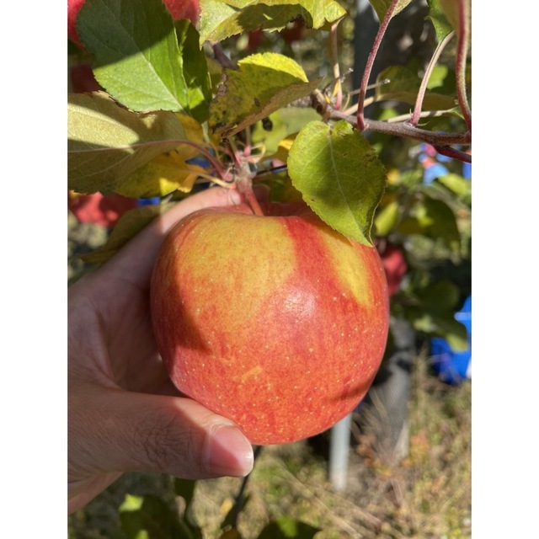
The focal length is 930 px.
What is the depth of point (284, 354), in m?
0.325
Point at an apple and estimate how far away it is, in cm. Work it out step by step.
Position in the image: (269, 317)
Edges: (168, 233), (362, 397)
Apparent size = sqrt((362 - 168)**2 + (397 - 233)**2) = 254 px
Actual size ~ 9.0 cm
Distance = focal length * actual size / apparent size = 930 * 9.0 / 254 = 33.0 cm
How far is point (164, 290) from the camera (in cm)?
34.3
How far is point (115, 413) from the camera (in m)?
0.355
